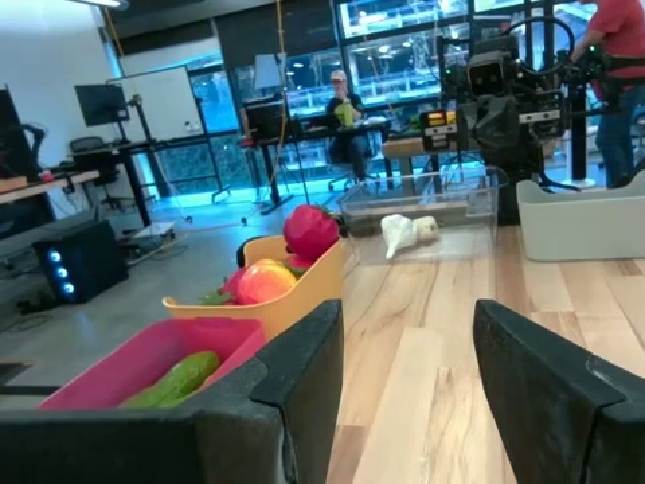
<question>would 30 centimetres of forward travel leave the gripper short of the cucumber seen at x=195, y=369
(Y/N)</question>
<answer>N</answer>
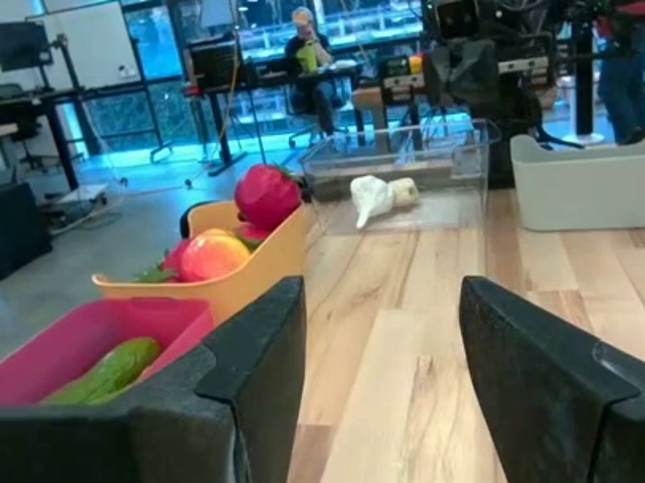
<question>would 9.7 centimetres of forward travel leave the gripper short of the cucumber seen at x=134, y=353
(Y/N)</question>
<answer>Y</answer>
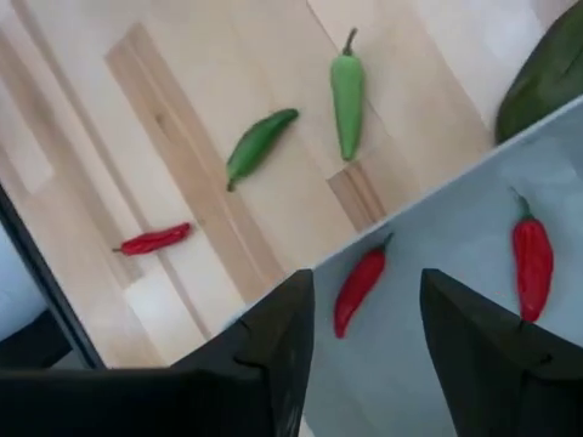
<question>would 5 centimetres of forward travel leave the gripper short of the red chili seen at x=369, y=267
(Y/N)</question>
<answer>Y</answer>
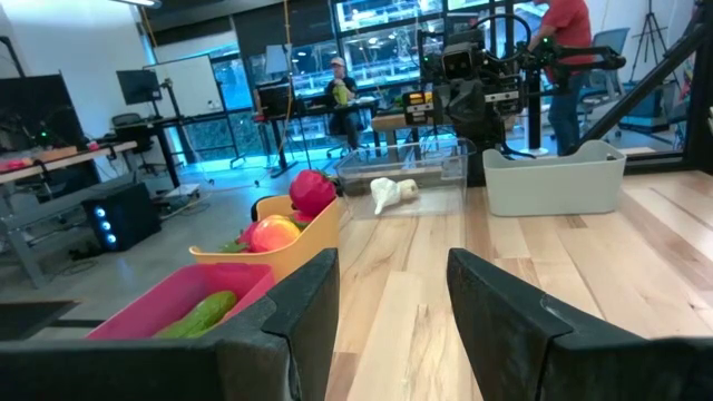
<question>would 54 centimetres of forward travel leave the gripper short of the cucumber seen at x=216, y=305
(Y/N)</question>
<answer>N</answer>
